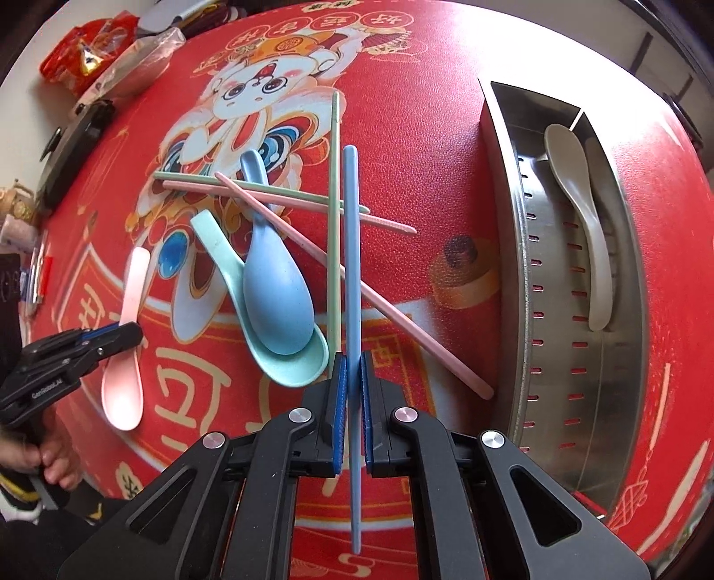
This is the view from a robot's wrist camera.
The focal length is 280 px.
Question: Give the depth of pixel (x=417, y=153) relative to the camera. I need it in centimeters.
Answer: about 16.7 centimeters

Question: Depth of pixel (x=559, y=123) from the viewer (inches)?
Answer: about 5.3 inches

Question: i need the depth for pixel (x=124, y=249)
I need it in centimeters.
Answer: about 19.8 centimeters

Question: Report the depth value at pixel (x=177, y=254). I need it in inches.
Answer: about 7.1 inches

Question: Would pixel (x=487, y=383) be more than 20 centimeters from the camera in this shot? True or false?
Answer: false

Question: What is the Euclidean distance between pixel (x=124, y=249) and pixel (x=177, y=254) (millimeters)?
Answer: about 89 millimeters

